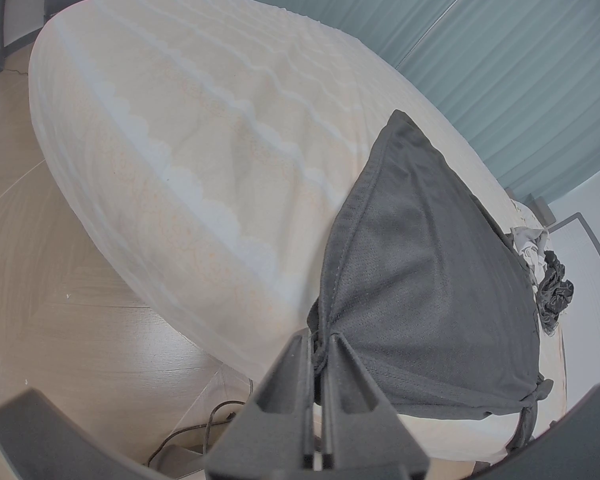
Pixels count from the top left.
### From the camera, how far is the point at [473, 327]?
Options: 3.8 inches | 6.6 inches | 11.4 inches
6.6 inches

### How far away does the point at [468, 117] sit from the point where this was shot?
Options: 41.2 inches | 19.6 inches
41.2 inches

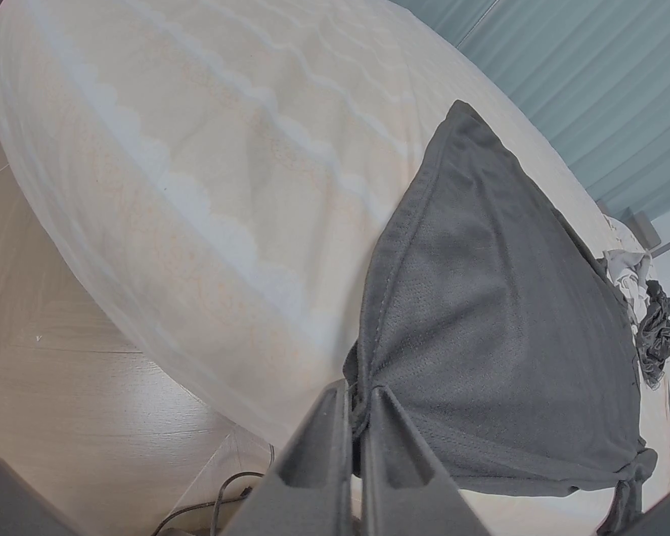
### From the camera, how far is the point at [202, 187]?
Options: 4.2 inches | 14.8 inches | 7.8 inches | 27.8 inches
4.2 inches

### How far away does the point at [295, 188] sit from the point where this was shot?
Options: 4.9 inches | 21.4 inches | 10.3 inches
4.9 inches

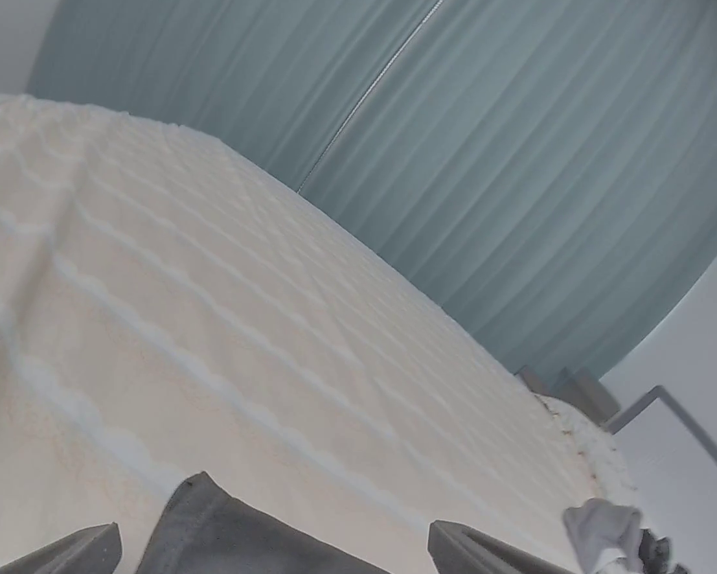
### From the camera, how far is the point at [119, 449]?
Options: 4.3 inches | 6.3 inches
4.3 inches

### How far away does the point at [452, 416] sit from the point where this was shot?
Options: 12.2 inches | 24.0 inches | 17.1 inches
17.1 inches

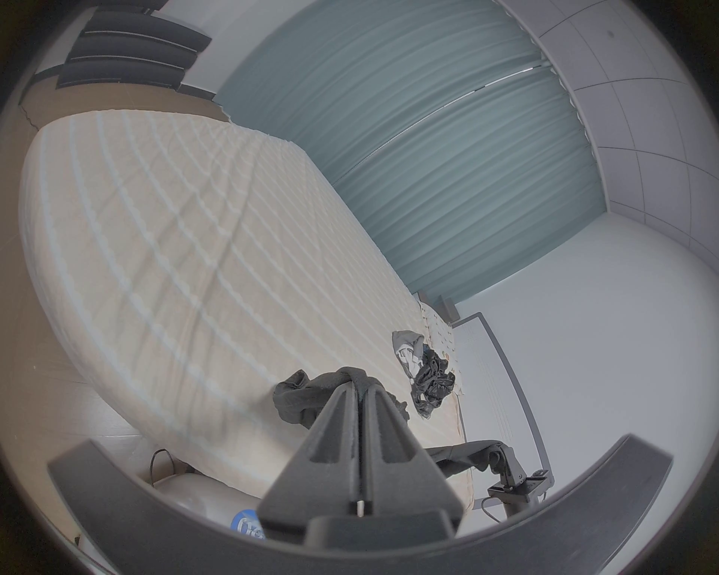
### From the camera, how far is the point at [359, 193]?
Options: 93.5 inches | 140.4 inches | 62.3 inches | 41.5 inches
62.3 inches

### How far away does the point at [274, 145] sit from the point where this was shot?
Options: 17.6 inches | 32.1 inches | 58.7 inches | 107.2 inches
32.1 inches

